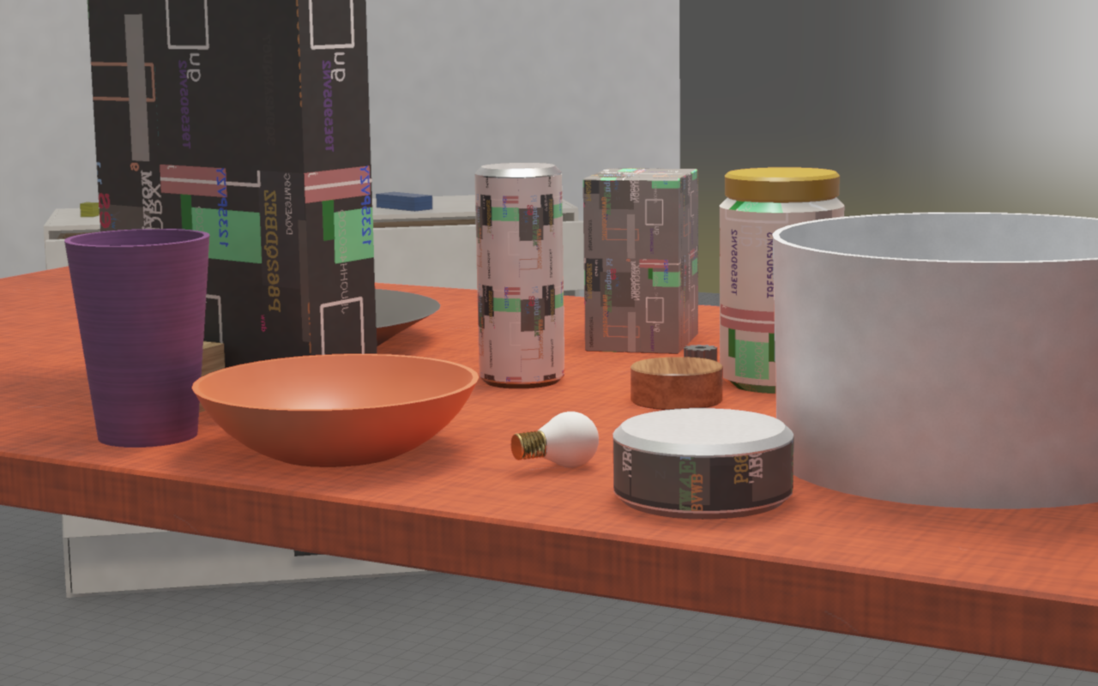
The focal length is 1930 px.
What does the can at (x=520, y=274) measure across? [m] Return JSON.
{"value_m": 0.052}
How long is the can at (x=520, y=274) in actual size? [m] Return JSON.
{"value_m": 0.137}
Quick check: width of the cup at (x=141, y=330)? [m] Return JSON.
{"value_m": 0.064}
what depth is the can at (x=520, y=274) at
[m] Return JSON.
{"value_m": 1.158}
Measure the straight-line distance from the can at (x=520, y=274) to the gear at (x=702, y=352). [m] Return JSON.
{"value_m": 0.147}
